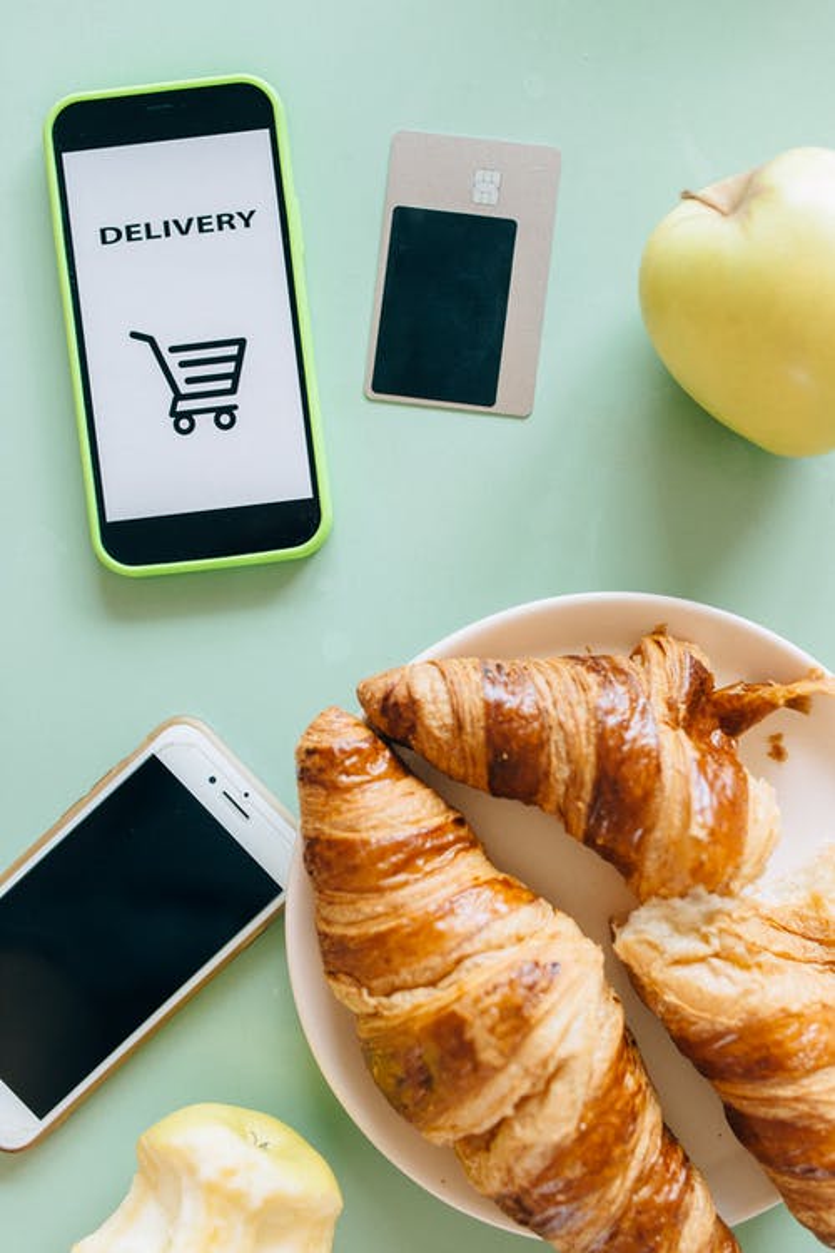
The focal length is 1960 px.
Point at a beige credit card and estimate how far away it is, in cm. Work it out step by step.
Pixel: (463, 274)
Opposite edges: (450, 405), (476, 141)
Size in the image = √((476 − 450)² + (405 − 141)²) = 265 px
True size ≈ 8.5 cm
Depth = focal length × true size / size in the image = 1960 × 8.5 / 265 = 62.9 cm
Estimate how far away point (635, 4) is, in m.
0.633
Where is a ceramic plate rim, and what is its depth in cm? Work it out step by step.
Pixel: (301, 892)
Opposite edges: (381, 1153), (627, 592)
Size in the image = √((627 − 381)² + (1153 − 592)²) = 613 px
True size ≈ 18.5 cm
Depth = focal length × true size / size in the image = 1960 × 18.5 / 613 = 59.2 cm
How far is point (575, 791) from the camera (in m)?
0.563
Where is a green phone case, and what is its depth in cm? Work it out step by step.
Pixel: (299, 309)
Opposite edges: (164, 84), (219, 565)
Size in the image = √((219 − 164)² + (565 − 84)²) = 484 px
True size ≈ 15.4 cm
Depth = focal length × true size / size in the image = 1960 × 15.4 / 484 = 62.4 cm
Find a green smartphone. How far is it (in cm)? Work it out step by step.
Pixel: (186, 326)
Opposite edges: (159, 86), (216, 567)
Size in the image = √((216 − 159)² + (567 − 86)²) = 484 px
True size ≈ 15.4 cm
Depth = focal length × true size / size in the image = 1960 × 15.4 / 484 = 62.4 cm
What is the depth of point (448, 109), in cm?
63.3
